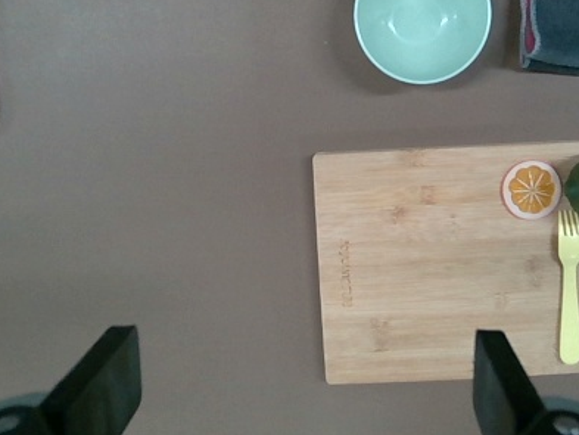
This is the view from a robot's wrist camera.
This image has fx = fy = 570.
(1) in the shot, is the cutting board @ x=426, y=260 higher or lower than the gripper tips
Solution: Higher
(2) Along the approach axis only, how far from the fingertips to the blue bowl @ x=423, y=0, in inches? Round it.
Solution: Roughly 15 in
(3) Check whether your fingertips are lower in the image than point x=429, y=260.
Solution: Yep
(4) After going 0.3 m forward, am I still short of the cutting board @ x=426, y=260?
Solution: Yep
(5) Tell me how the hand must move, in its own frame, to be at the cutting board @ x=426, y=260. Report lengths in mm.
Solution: Right: 90 mm / down: 109 mm / forward: 391 mm
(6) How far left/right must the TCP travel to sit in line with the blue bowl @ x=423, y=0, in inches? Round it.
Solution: Right: 3 in
